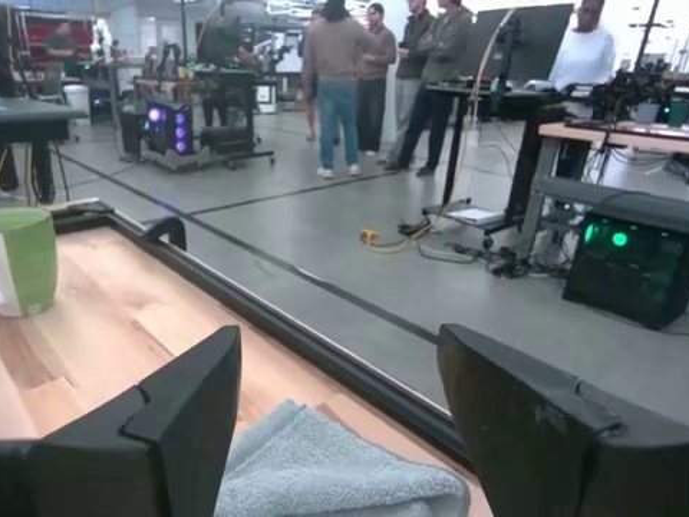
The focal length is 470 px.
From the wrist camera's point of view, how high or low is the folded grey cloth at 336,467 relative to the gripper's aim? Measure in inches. down by 7.3
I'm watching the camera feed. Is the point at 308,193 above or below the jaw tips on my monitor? above
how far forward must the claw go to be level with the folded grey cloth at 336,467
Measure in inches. 5.8
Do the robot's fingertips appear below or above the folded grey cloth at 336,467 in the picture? above
